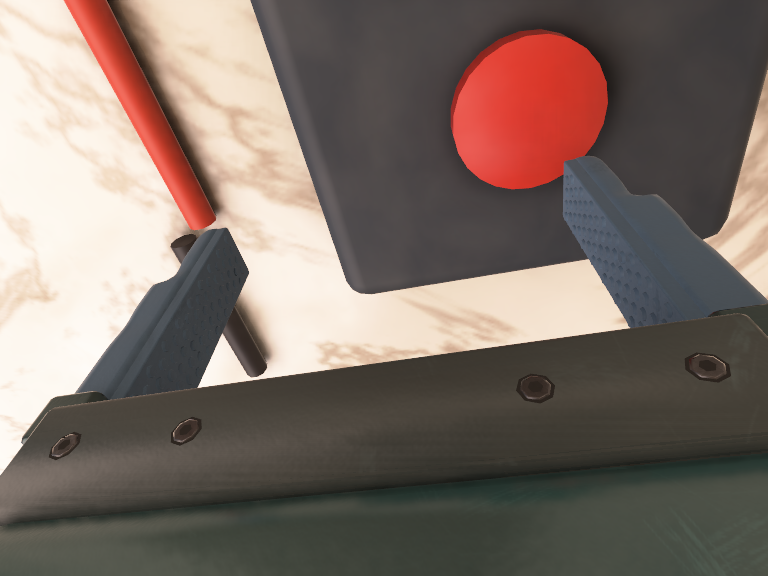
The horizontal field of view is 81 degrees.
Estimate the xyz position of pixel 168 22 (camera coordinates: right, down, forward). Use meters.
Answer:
(-0.112, -0.138, 0.232)

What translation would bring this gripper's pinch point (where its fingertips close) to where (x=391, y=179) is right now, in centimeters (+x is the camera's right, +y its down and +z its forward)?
(0.0, -2.3, 3.5)

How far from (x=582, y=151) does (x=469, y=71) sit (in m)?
0.051

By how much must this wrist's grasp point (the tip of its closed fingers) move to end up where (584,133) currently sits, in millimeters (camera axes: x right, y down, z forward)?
(69, -32, 8)

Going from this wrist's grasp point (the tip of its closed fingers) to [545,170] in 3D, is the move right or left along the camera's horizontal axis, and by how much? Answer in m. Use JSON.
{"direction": "right", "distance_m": 0.058}

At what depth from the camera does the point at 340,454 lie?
2.26 inches

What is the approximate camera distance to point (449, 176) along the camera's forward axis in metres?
0.185

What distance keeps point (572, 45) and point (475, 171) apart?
50 mm

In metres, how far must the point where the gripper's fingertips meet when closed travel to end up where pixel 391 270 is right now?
0.065

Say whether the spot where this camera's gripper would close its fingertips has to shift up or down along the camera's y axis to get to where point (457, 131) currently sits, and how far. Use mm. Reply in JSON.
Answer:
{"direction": "up", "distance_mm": 35}

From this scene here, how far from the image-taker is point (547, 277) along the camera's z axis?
1.065 ft

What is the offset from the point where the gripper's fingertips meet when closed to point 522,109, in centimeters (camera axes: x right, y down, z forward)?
(4.4, -3.8, 0.1)

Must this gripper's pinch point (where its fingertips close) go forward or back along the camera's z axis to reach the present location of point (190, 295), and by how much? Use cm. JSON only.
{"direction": "back", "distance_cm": 2.5}

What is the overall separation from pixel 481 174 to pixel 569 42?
0.165ft

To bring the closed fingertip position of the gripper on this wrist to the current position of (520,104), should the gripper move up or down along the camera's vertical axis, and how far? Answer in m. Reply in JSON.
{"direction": "up", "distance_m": 0.039}

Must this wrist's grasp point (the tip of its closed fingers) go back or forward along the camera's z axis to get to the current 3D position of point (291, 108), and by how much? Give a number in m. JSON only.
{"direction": "forward", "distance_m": 0.022}

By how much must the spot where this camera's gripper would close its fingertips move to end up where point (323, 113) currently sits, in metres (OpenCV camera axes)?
(-0.026, -0.044, 0.020)

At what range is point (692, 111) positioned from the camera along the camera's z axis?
0.547 ft

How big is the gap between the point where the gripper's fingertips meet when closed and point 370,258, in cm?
6.1

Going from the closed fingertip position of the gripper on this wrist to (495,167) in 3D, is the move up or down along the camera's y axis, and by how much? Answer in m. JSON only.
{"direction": "up", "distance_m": 0.022}
